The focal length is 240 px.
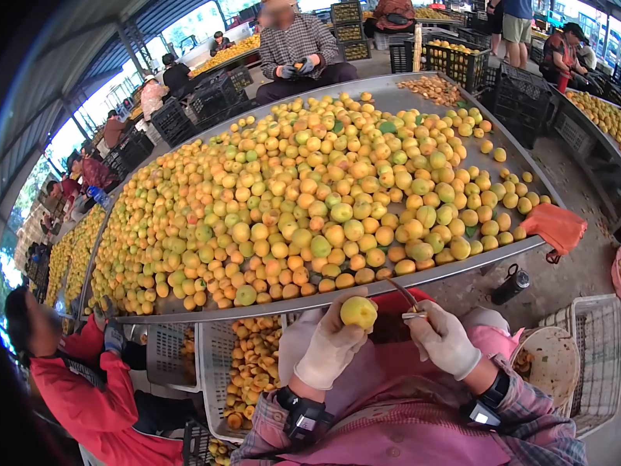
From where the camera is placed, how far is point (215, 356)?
758 millimetres

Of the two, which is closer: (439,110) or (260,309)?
(260,309)

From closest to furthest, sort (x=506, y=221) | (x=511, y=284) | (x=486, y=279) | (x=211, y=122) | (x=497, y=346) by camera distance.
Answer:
1. (x=497, y=346)
2. (x=506, y=221)
3. (x=511, y=284)
4. (x=486, y=279)
5. (x=211, y=122)

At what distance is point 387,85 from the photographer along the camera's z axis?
0.989 m

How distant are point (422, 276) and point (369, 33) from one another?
3.504 metres

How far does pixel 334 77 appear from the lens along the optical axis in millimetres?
1154

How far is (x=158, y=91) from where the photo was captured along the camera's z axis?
8.889 feet

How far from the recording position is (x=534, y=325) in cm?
56.9

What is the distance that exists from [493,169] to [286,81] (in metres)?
1.341

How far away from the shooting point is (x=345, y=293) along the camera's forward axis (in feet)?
1.088

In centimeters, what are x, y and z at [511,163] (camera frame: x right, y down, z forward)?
(69.1, -25.3, 58.9)

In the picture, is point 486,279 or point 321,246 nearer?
point 321,246

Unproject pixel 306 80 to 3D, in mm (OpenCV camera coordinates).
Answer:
(-66, -987, 1331)

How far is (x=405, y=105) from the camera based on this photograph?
87.7cm

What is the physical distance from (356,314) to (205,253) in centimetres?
53.1

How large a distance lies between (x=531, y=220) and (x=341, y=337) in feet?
1.877

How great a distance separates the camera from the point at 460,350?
0.231 meters

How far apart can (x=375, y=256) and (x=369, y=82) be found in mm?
968

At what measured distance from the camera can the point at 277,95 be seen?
1.228 m

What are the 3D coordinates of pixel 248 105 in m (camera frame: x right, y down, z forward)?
(-0.581, -1.094, 1.817)

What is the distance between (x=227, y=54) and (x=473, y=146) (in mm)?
3793

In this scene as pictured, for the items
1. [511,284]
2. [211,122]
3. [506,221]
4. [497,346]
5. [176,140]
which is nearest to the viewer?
[497,346]
